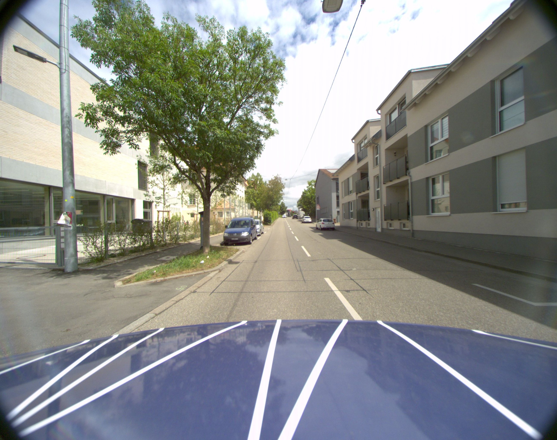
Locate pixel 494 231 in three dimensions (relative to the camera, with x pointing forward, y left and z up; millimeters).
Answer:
(7441, -8169, -374)

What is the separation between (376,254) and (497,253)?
163 inches

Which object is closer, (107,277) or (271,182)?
(107,277)

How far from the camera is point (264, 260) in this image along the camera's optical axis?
7.95 meters

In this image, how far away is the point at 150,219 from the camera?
1941 cm

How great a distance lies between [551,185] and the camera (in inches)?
228

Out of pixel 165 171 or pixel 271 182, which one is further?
pixel 271 182

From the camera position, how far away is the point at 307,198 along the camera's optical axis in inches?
2634

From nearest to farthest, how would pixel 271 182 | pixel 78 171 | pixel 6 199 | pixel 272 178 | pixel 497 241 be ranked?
pixel 497 241, pixel 78 171, pixel 6 199, pixel 271 182, pixel 272 178

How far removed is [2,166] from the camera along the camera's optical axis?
9.03 metres

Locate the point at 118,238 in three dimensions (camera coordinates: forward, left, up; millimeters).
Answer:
(7495, 6180, -627)

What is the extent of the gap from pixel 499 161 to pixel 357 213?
13368 millimetres

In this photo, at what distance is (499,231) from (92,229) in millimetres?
14269

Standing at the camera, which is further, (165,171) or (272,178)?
(272,178)

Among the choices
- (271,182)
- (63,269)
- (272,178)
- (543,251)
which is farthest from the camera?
(272,178)

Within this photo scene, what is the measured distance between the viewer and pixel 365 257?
830 centimetres

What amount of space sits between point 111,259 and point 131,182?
11917 mm

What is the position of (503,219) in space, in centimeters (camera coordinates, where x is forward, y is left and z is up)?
(711, -815, 10)

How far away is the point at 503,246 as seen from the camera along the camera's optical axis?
716 centimetres

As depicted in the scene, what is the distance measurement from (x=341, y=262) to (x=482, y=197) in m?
6.34

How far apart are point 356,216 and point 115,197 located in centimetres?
2219

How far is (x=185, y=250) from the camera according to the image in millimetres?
10302

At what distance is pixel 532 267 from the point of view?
5846 mm
